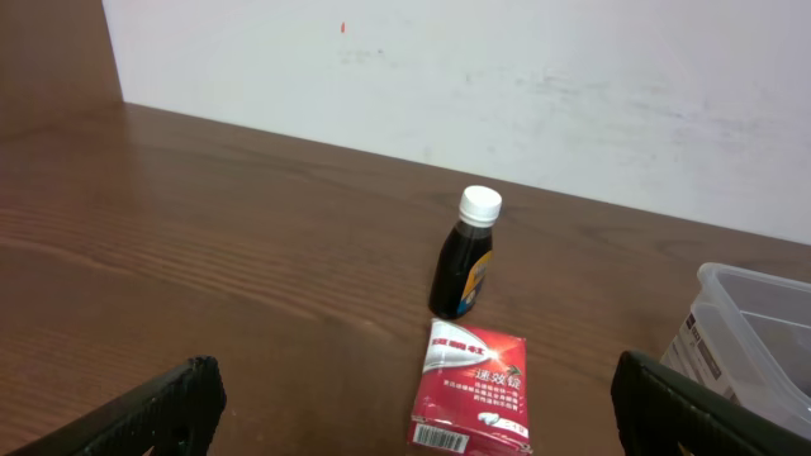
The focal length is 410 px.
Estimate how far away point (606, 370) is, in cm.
32.9
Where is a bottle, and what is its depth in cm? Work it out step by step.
Location: (465, 253)
Edges: (443, 246), (488, 260)
Apparent size = sqrt((488 - 443)^2 + (260 - 246)^2) = 47 px
Physical size ≈ 3.7 cm
Depth = focal length * physical size / apparent size = 410 * 3.7 / 47 = 32.3 cm
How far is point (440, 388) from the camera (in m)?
0.250
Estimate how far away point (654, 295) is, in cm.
42.4
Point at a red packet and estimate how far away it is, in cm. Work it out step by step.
Location: (469, 416)
Edges: (420, 380), (525, 404)
Apparent size = sqrt((525 - 420)^2 + (404 - 380)^2) = 108 px
Physical size ≈ 6.5 cm
Depth = focal length * physical size / apparent size = 410 * 6.5 / 108 = 24.7 cm
